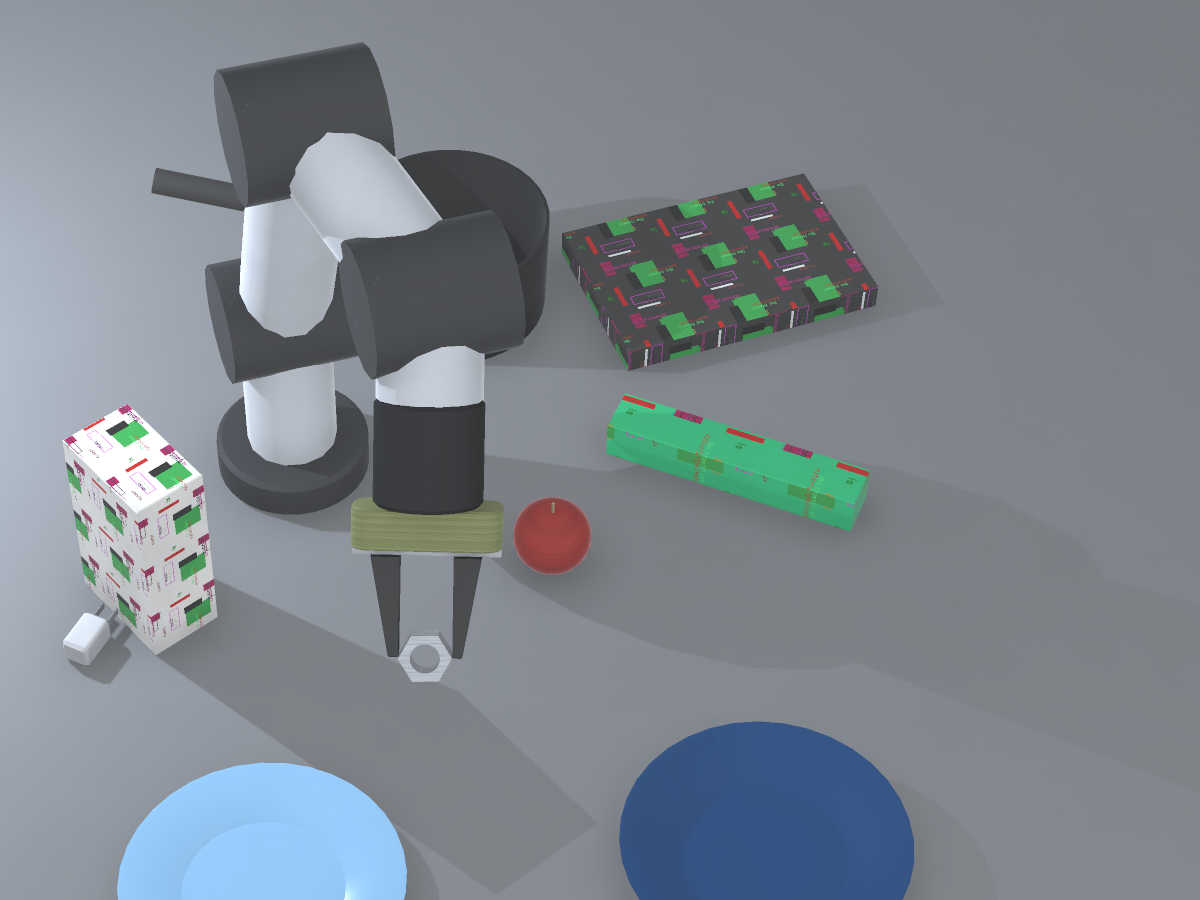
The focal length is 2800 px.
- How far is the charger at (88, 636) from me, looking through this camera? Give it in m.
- 2.14 meters.
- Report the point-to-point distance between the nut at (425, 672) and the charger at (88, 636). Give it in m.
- 0.37 meters.
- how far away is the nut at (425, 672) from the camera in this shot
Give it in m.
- 1.90 meters.
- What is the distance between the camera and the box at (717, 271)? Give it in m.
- 2.44 meters.
